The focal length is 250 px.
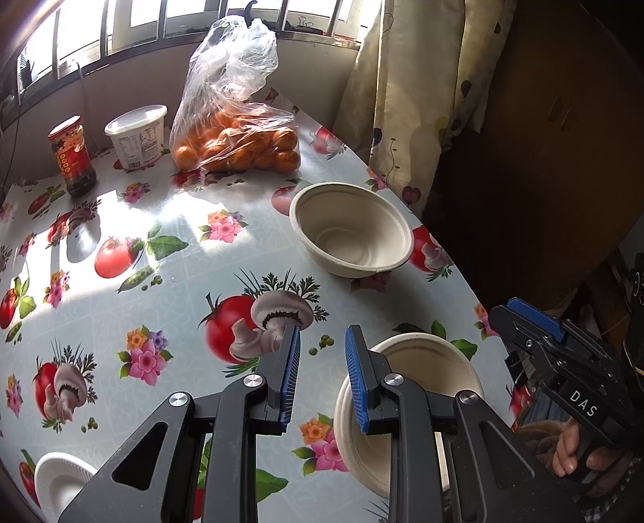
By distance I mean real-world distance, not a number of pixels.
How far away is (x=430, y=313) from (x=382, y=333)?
0.069 m

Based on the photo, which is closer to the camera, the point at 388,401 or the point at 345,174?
the point at 388,401

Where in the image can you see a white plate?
[60, 483]

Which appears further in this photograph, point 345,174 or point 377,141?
point 377,141

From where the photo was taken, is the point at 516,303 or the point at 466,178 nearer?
the point at 516,303

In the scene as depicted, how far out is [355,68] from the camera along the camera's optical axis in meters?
0.482

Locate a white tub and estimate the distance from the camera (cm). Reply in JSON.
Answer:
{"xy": [137, 137], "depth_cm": 26.9}

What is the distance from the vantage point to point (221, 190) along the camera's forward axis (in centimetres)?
31.2

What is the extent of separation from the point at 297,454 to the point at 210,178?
14.20 inches

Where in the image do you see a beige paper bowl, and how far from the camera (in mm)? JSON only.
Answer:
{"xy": [422, 374], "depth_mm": 187}

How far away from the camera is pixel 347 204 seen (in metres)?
0.289

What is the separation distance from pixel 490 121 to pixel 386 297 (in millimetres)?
835

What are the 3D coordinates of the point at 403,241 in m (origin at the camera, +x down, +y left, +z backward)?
(-0.030, -0.088, -0.253)

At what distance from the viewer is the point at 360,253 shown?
28.8cm

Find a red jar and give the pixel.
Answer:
(72, 157)

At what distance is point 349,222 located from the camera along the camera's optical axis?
297mm

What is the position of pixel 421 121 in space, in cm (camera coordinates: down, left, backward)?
(-29.8, -20.2, -40.2)

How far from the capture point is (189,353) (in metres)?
0.186

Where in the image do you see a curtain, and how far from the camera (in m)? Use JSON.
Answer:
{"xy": [422, 91], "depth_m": 0.361}

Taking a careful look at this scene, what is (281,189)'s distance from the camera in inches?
13.18

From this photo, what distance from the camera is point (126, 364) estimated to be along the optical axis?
0.162m

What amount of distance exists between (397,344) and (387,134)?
0.437 metres
